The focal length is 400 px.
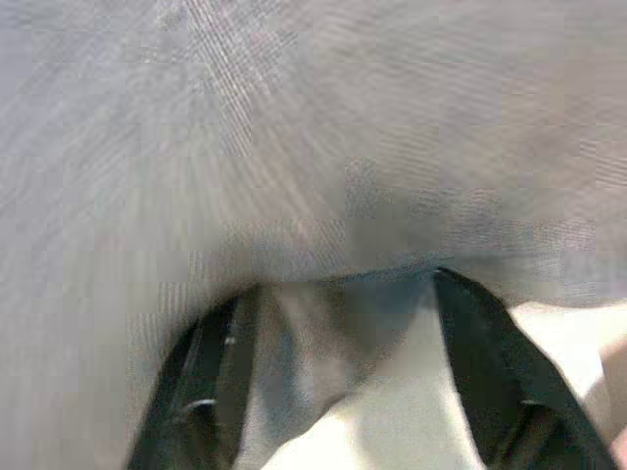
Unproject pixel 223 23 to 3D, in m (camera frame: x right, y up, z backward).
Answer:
(-0.015, 0.035, -0.068)

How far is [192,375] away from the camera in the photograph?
72mm

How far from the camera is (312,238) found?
84mm

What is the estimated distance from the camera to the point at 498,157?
0.080 m

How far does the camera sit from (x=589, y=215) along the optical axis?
3.33 inches

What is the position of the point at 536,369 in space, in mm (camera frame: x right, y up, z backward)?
(40, -25, -71)

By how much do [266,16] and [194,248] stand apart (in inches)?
1.73

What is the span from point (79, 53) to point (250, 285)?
0.052 m

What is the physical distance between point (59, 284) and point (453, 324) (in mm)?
85

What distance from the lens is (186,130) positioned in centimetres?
7.1

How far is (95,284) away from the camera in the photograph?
7.8 cm

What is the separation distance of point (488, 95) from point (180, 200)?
61mm

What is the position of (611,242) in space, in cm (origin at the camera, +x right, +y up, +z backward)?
(6.4, -0.3, -8.5)

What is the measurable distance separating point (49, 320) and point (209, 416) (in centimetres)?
4.1

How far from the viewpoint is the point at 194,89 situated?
69mm

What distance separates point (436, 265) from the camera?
0.098 metres

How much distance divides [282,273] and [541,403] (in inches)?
2.14

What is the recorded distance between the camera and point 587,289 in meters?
0.092
